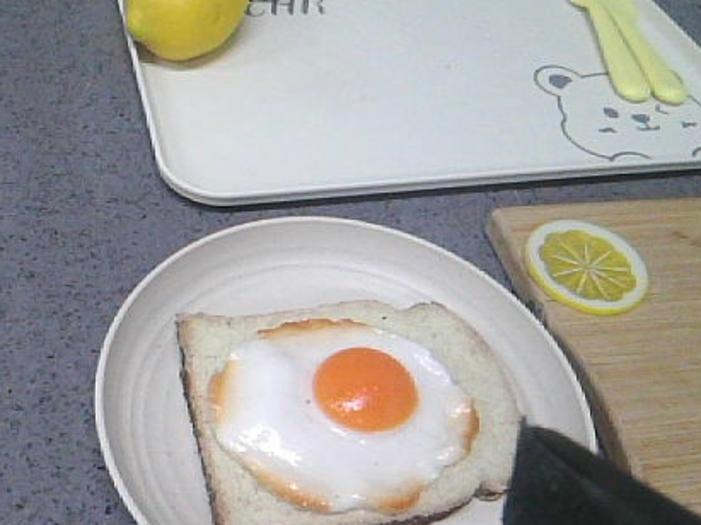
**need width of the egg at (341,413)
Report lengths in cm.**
9.0 cm

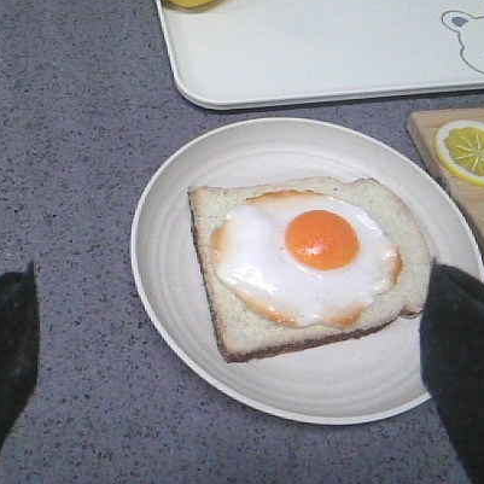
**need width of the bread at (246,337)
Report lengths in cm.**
13.3 cm

